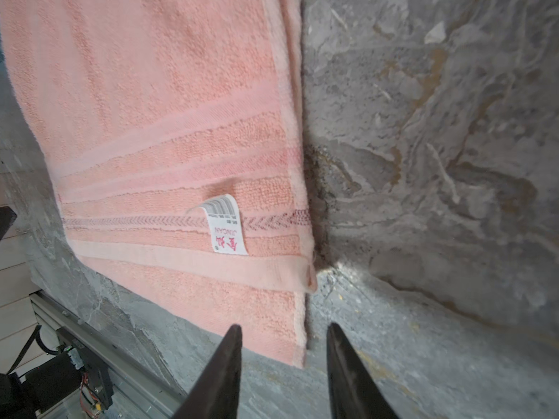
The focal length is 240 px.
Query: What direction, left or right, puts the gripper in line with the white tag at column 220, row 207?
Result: left
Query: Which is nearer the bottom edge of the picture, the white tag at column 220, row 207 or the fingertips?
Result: the fingertips
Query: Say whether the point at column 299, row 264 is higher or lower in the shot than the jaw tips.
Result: higher
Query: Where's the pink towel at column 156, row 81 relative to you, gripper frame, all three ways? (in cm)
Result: left: 7 / up: 8 / forward: 9
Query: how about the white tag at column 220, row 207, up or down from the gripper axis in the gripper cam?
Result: up
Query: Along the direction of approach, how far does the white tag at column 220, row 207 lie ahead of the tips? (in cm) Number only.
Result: 6
